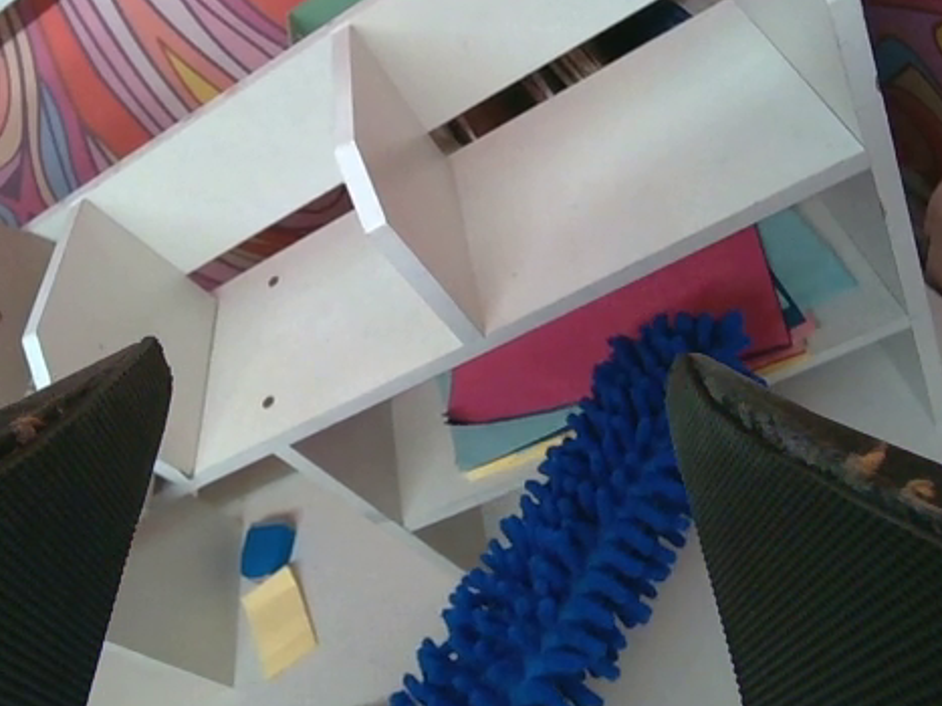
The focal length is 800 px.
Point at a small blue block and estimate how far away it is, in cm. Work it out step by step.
Pixel: (269, 545)
Endpoints: (268, 523), (268, 575)
Apparent size = 575 - 523 = 52 px
Physical size ~ 4.4 cm
Depth = focal length * physical size / apparent size = 800 * 4.4 / 52 = 67.7 cm
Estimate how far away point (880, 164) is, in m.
0.335
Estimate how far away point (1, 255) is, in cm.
45.3
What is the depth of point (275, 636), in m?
0.651
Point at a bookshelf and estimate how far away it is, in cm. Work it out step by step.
Pixel: (743, 118)
Endpoints: (24, 340), (878, 92)
Apparent size = sqrt((878 - 24)**2 + (340 - 92)**2) = 889 px
Physical size ~ 39.7 cm
Depth = focal length * physical size / apparent size = 800 * 39.7 / 889 = 35.7 cm
